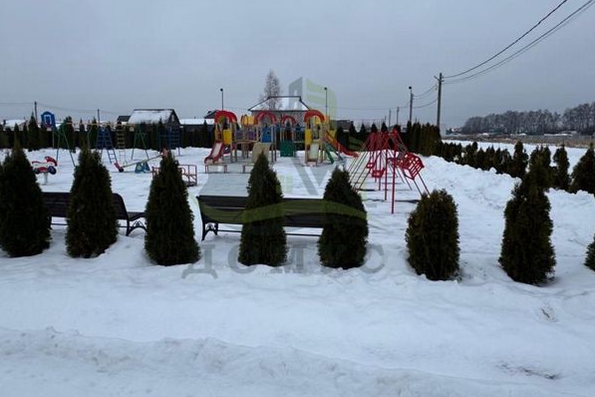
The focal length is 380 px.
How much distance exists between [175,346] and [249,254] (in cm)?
182

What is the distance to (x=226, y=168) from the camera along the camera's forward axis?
1740 cm

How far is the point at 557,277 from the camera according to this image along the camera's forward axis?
432cm

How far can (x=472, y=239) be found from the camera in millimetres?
6127

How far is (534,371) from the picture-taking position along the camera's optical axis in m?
2.72

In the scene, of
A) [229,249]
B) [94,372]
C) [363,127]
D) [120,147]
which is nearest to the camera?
[94,372]

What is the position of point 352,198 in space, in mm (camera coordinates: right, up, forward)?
(672, 13, 4612)

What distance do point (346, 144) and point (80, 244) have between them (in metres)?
30.4

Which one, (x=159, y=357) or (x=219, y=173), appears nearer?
(x=159, y=357)

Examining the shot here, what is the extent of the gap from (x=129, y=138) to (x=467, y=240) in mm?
34126

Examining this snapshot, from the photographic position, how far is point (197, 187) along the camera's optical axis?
42.4 feet

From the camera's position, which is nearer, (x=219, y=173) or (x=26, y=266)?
(x=26, y=266)

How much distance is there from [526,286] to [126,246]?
4.77 meters

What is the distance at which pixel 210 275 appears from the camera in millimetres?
4331

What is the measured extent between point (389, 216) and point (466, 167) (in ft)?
24.2

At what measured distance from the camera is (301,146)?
3396cm

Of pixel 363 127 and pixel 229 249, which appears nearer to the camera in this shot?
pixel 229 249

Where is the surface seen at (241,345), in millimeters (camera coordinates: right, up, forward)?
(-420, -1110, 2916)

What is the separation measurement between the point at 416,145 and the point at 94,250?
79.3 ft

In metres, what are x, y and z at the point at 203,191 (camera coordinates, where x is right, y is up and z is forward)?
(-2.96, 0.26, 12.05)

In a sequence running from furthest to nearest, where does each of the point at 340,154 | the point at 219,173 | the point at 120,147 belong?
the point at 120,147
the point at 340,154
the point at 219,173

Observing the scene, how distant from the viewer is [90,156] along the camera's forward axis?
4798 mm

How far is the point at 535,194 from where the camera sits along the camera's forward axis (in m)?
4.04
